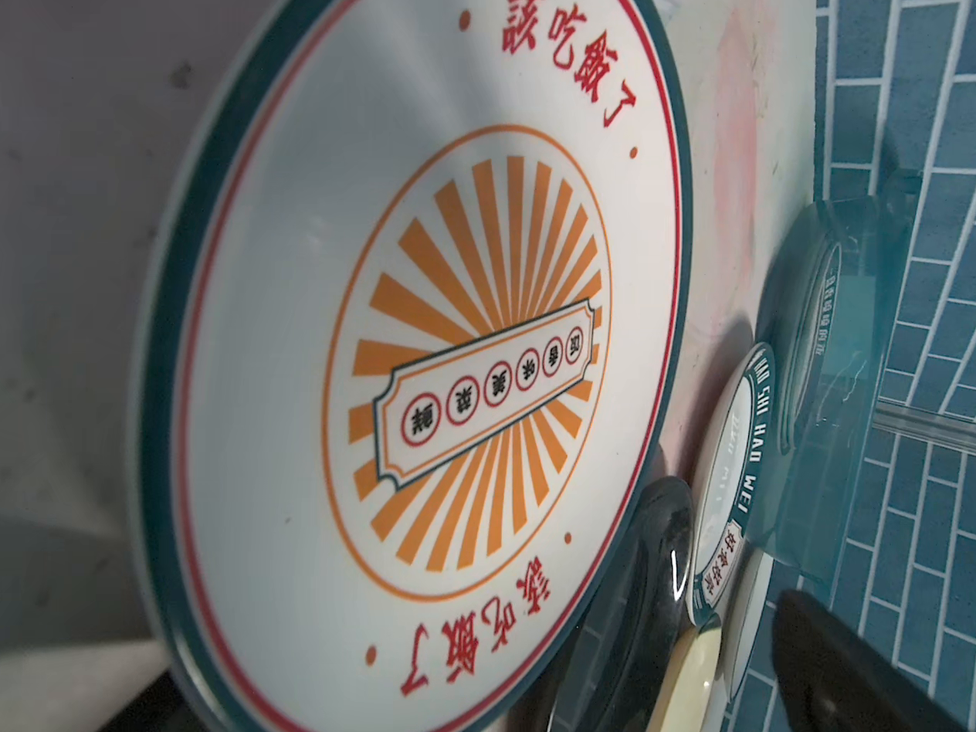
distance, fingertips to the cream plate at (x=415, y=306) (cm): 6
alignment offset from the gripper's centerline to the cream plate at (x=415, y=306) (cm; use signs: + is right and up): -2, 4
